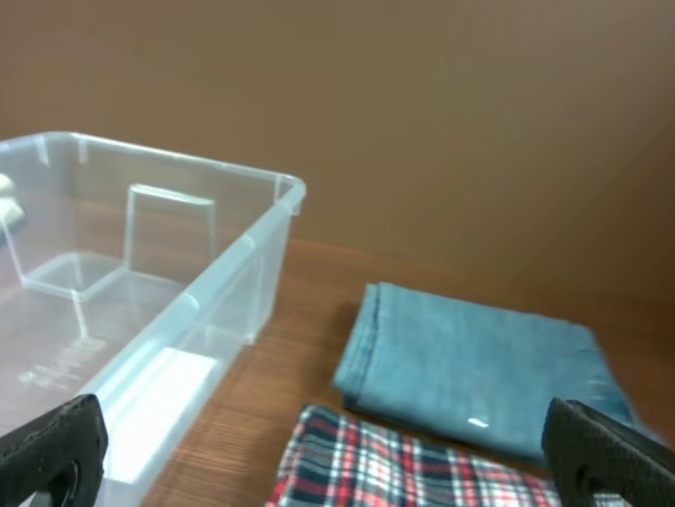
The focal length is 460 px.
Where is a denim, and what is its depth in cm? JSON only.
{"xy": [457, 366], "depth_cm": 37.3}
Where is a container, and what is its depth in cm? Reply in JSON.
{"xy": [89, 247], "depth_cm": 49.7}
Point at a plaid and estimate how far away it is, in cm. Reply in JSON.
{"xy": [355, 464], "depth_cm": 26.7}
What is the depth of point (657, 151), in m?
0.528
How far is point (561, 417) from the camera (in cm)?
9.0
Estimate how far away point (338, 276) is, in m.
0.558
